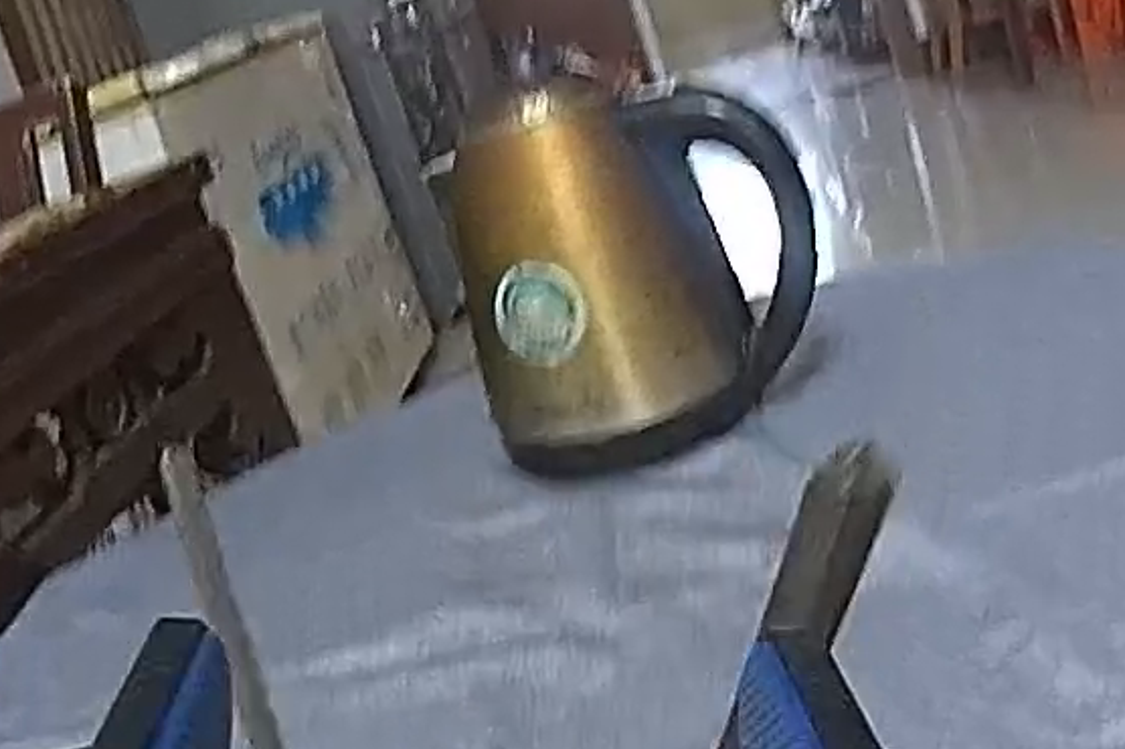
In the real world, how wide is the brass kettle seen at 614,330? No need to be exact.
Best guess: 19cm.
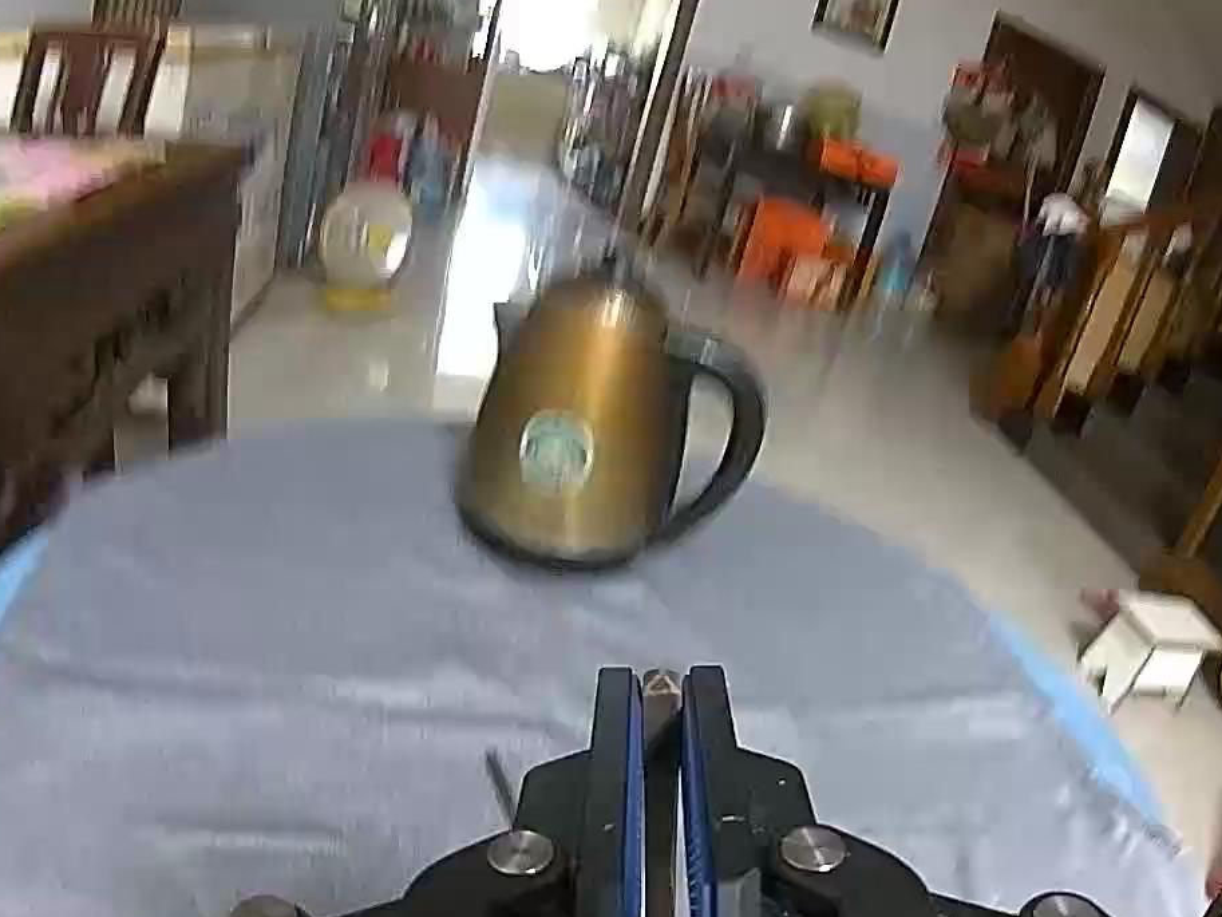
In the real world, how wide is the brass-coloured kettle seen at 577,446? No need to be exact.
Best guess: 21cm.
